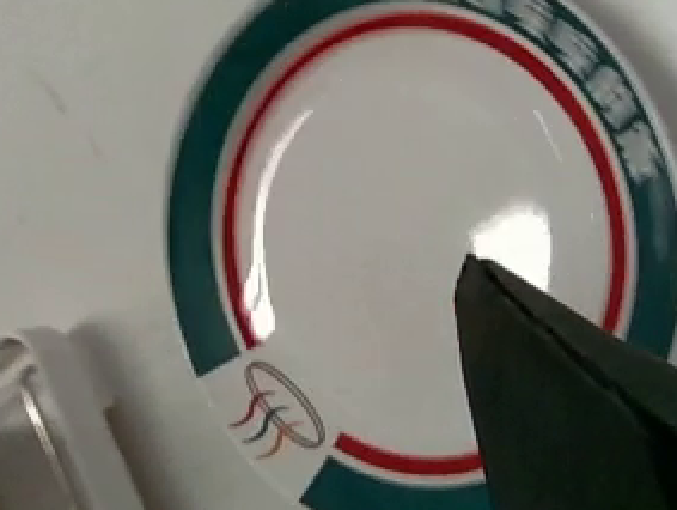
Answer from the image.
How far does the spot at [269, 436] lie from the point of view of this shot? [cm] 37.9 centimetres
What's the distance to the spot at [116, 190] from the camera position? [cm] 41.3 centimetres
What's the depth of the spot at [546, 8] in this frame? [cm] 29.3 centimetres
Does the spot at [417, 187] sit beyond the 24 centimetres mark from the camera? yes
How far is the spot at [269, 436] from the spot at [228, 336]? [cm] 4.3 centimetres
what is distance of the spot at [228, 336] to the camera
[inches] 14.9 inches
